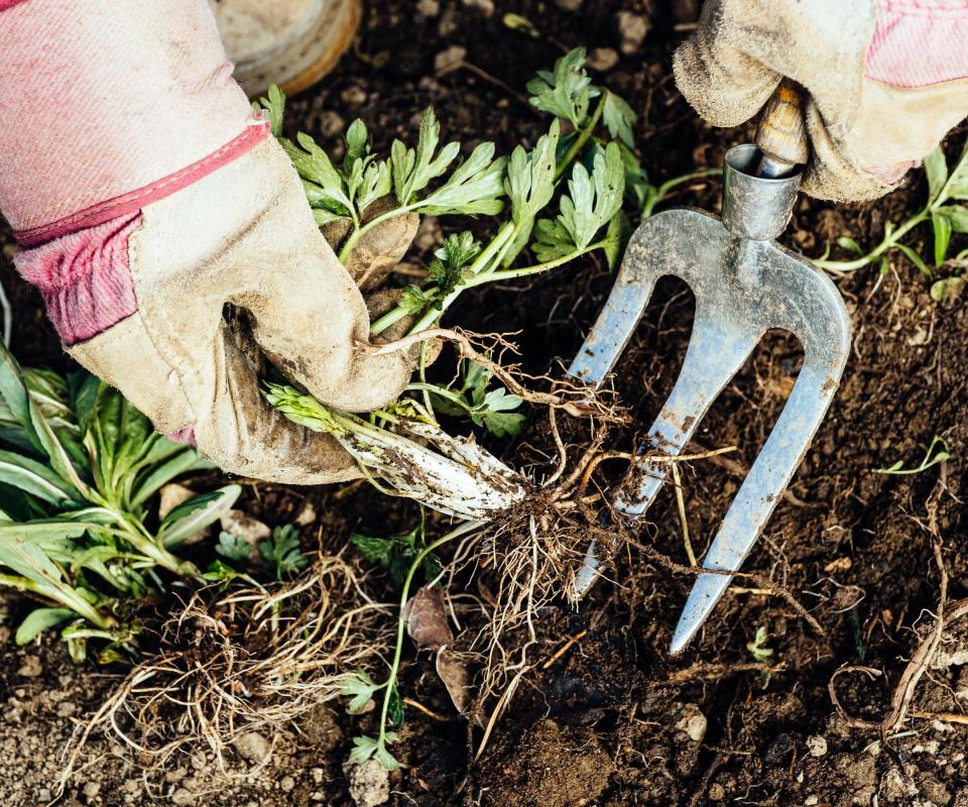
- Can I get the width of the hand fork at [726, 337]?
- approx. 7.9 cm
- Can I get the width of the metal ferrule?
- approx. 2.6 cm
- Checking: how far is the green leaf at [584, 206] from the hand fork at [726, 337]?
- approx. 6.3 cm
